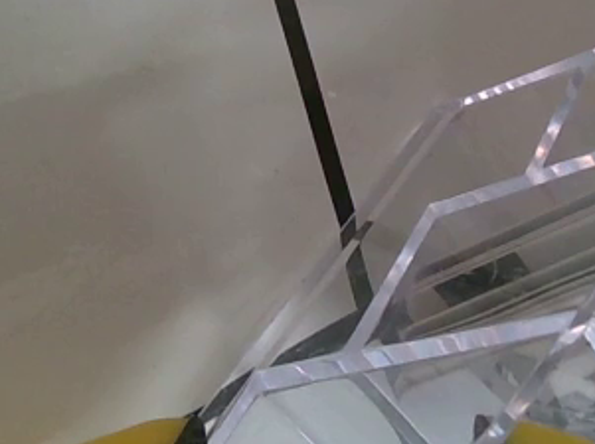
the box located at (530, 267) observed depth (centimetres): 10.0
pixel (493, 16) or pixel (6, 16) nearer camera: pixel (6, 16)
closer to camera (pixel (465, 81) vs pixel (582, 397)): pixel (582, 397)
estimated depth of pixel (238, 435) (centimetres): 11.6
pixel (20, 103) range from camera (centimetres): 10.2
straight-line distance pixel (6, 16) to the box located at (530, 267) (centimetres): 7.5
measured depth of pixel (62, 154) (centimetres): 10.5
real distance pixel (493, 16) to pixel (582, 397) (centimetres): 8.6
